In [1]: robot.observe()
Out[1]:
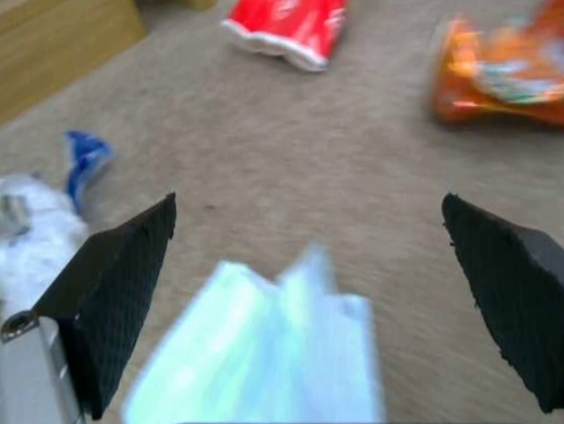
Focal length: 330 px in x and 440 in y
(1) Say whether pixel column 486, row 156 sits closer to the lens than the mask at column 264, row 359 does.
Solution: no
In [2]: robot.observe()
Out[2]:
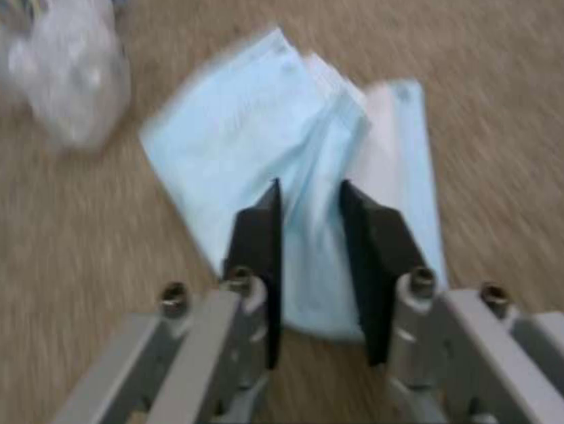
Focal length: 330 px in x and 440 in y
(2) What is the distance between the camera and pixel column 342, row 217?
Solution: Pixel column 342, row 217 sits about 5.3 inches away.
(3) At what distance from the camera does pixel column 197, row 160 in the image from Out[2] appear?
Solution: Somewhere near 6.3 inches.
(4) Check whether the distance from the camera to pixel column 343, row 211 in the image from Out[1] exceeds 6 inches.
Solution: yes
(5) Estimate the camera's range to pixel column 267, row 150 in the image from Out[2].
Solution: Estimated at 6.1 inches.
